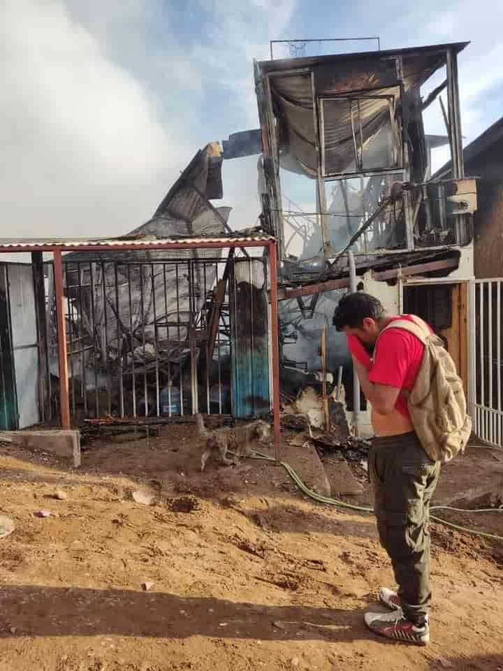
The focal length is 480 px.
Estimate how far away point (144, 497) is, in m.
4.934
